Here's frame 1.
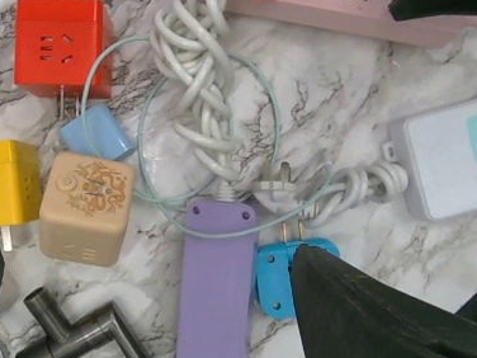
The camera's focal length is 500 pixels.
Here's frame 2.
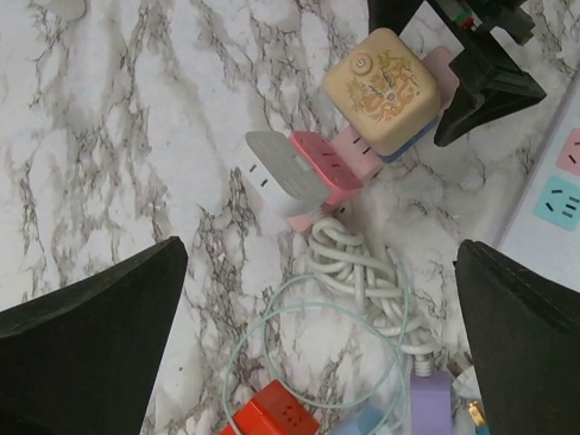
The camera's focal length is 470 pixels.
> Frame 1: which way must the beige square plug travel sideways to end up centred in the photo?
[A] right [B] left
A
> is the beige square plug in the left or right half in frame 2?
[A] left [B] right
B
